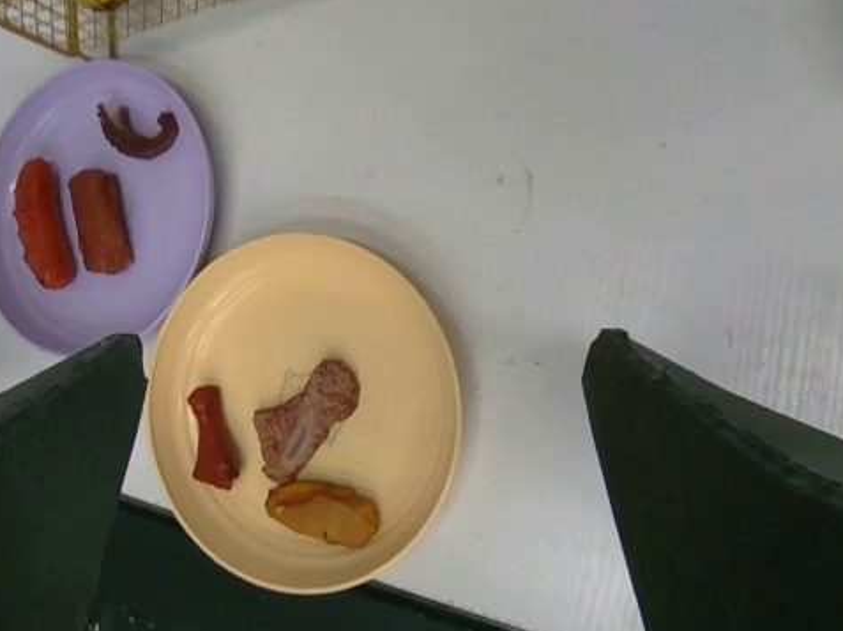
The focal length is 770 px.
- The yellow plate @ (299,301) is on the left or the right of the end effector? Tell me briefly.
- Hmm, left.
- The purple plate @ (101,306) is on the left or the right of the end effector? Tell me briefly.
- Hmm, left.
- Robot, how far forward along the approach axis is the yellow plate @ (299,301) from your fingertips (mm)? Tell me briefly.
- Still 189 mm.
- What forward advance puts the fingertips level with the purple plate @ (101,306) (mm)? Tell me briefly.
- Close to 221 mm.
